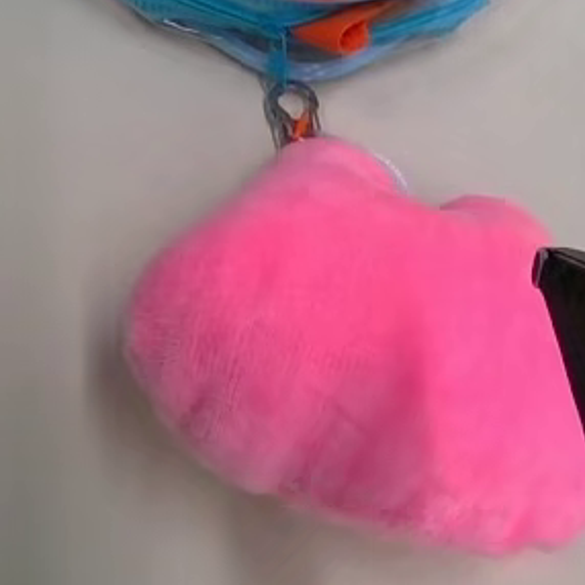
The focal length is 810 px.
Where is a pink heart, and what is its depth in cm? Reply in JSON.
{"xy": [373, 367], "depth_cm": 13.2}
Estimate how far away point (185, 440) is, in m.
0.139
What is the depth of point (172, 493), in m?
0.164
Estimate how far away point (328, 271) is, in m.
0.139
